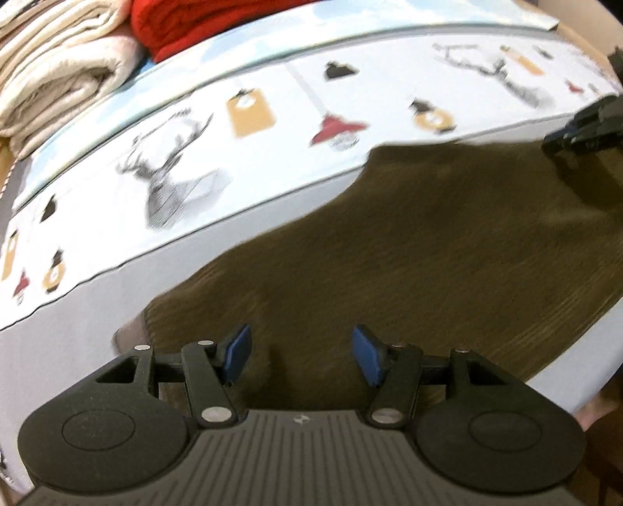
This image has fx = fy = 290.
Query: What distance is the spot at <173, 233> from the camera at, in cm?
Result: 32.7 centimetres
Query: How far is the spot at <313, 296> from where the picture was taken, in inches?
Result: 9.5 inches
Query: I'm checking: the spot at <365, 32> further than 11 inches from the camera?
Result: yes
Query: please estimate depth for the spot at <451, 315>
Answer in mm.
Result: 224 millimetres
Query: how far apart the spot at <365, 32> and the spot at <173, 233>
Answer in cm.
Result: 56.3 centimetres
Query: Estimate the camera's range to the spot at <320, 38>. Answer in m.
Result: 0.476 metres
